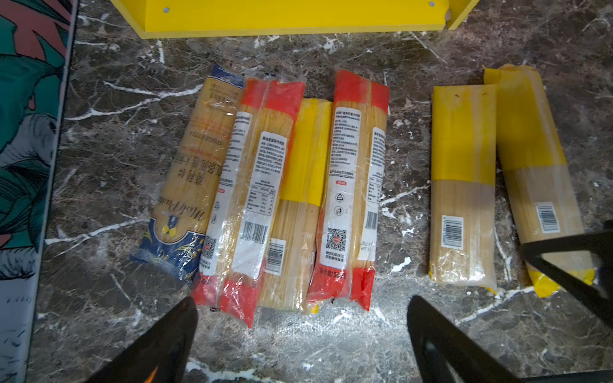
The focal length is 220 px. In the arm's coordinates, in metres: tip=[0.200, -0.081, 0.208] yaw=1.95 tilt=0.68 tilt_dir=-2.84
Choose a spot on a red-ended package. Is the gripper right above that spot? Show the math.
Red-ended package: pixel (350, 209)
Spot straight below the gripper: (293, 261)
Gap right in the image ≈ 0.069 m
Gap up in the image ≈ 0.057 m
Image right, in the arm's axes = (cos(yaw), sin(yaw)) = (cos(1.95), sin(1.95)) = (-0.370, 0.929)
Image up, in the arm's axes = (-sin(yaw), cos(yaw)) = (-0.929, -0.370)
Move = gap right × image right + gap up × image up = 0.069 × (-0.370, 0.929) + 0.057 × (-0.929, -0.370) = (-0.078, 0.043) m
New position = tip + move = (0.200, -0.081) + (-0.078, 0.043) = (0.122, -0.038) m
Length of the move = √((-0.078)² + 0.043²) = 0.089 m
Lined up (within 0.02 m)? 0.089 ≥ 0.02, so no
